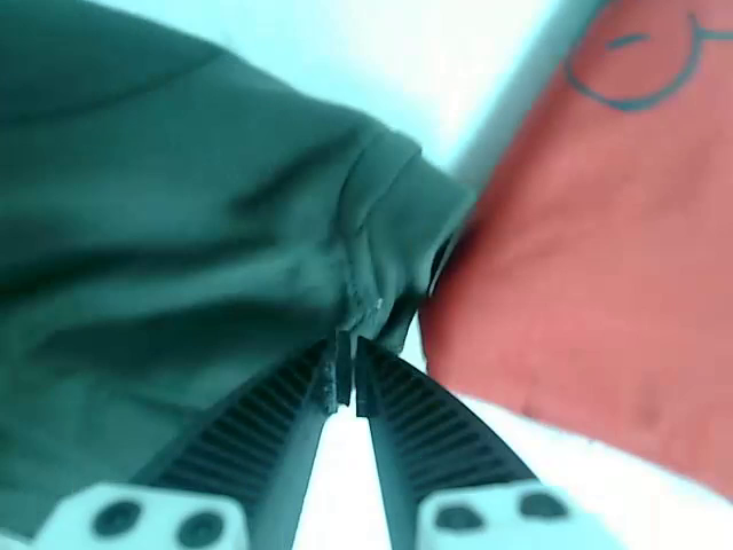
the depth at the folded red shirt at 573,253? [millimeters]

128

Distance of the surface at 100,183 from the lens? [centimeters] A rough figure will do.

13

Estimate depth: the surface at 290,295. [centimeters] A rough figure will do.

14

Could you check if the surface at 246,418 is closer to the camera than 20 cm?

Yes

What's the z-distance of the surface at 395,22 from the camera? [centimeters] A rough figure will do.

13

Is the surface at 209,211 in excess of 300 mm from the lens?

No

